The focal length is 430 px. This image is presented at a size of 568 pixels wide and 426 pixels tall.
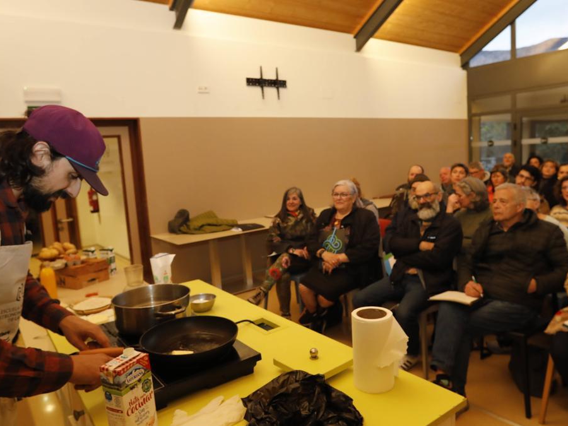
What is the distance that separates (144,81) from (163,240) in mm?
1639

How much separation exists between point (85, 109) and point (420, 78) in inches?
205

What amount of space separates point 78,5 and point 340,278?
3474 millimetres

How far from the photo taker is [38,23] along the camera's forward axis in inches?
152

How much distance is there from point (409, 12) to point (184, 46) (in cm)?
337

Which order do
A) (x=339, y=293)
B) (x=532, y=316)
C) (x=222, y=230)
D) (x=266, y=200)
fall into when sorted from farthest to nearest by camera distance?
(x=266, y=200), (x=222, y=230), (x=339, y=293), (x=532, y=316)

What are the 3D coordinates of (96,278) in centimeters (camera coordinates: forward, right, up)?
(291, -126, -44)

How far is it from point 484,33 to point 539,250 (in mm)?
6078

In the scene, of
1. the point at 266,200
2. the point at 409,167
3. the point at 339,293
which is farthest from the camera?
the point at 409,167

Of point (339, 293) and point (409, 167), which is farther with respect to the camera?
point (409, 167)

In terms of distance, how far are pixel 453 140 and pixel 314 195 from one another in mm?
3276

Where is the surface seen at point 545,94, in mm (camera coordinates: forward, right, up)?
(6914, 4153, 1884)

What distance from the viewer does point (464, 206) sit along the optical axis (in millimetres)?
3286

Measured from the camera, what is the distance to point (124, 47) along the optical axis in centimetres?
430

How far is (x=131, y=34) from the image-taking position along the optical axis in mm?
4337

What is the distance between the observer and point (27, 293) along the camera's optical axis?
1415mm

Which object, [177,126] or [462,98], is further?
[462,98]

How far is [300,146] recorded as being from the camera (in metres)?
5.67

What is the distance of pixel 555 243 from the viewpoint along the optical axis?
249 centimetres

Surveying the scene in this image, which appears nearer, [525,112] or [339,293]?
[339,293]

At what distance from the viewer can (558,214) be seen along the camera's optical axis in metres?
3.44

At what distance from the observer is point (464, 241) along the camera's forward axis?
3129 millimetres

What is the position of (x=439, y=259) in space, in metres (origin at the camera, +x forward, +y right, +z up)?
(2.80, 1.00, -0.30)
